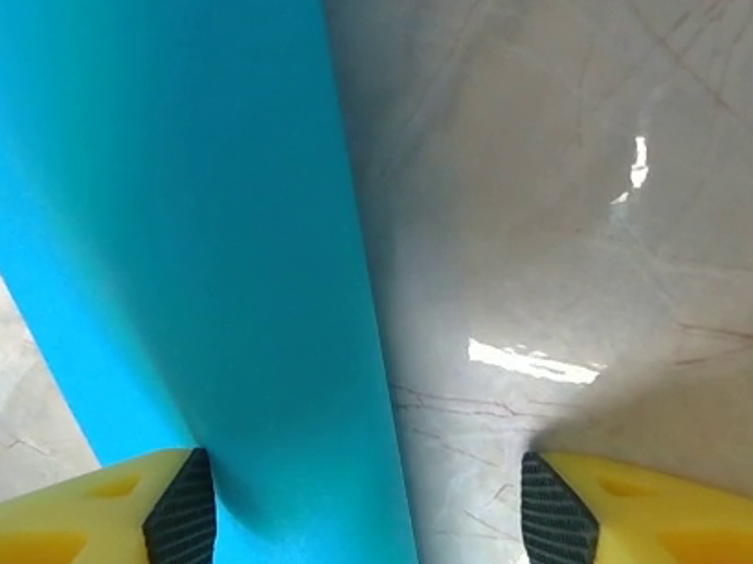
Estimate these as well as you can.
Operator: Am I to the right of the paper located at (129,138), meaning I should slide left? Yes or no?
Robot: Yes
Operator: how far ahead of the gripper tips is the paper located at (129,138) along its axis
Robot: Approx. 1.1 cm
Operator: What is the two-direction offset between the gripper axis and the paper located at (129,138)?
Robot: Left by 2.8 cm, then up by 4.3 cm
